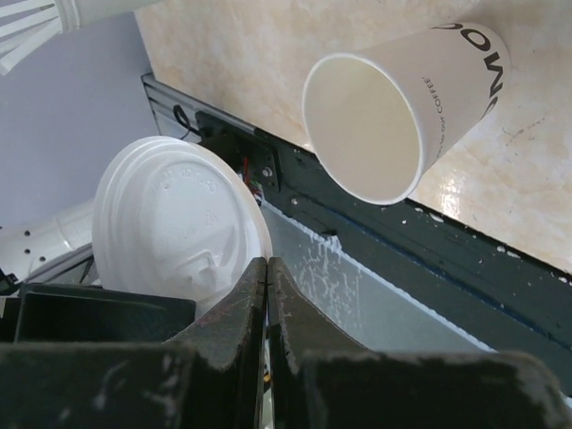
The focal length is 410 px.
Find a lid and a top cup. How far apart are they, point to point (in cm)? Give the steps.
Lid: pixel (179, 229), depth ≈ 19.6 cm
Top cup: pixel (422, 94), depth ≈ 19.4 cm
Difference in the image plane ≈ 13.2 cm
Depth difference = 19.6 − 19.4 = 0.2 cm
Total distance = √(difference in the image plane² + depth difference²) = √(13.2² + 0.2²) = 13.2 cm
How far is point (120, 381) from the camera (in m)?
0.032
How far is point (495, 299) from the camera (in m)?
0.353
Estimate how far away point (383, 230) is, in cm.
42.9
